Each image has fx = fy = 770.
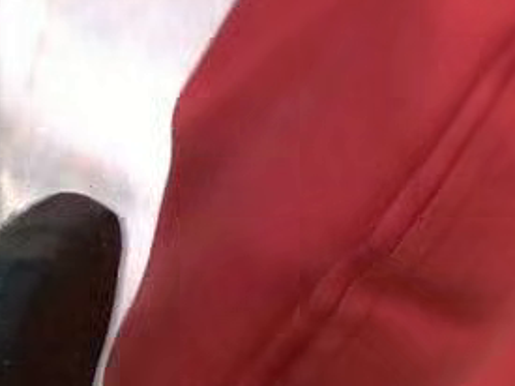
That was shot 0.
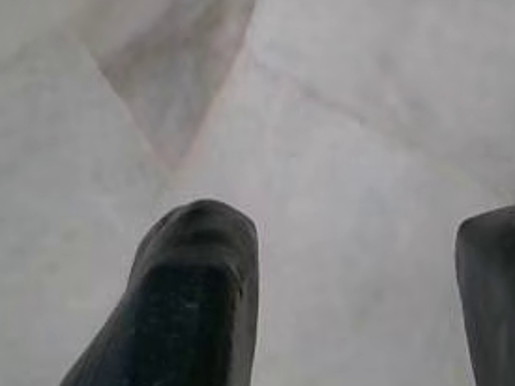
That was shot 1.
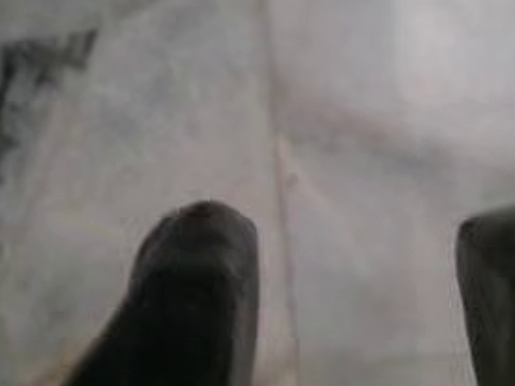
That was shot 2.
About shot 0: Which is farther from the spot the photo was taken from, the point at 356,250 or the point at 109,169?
The point at 109,169
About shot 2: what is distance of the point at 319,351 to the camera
Approximately 25.0 inches
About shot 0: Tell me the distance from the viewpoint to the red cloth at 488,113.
Approximately 2.5 inches
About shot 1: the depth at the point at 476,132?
Approximately 23.8 inches
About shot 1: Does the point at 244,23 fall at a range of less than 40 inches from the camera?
Yes
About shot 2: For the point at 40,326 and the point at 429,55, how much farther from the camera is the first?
Approximately 3.6 inches
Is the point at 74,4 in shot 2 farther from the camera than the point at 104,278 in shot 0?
Yes
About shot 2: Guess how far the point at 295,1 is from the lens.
Approximately 24.3 inches
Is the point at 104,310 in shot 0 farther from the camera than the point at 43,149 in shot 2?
No
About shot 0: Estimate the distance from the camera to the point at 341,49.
Approximately 2.9 inches
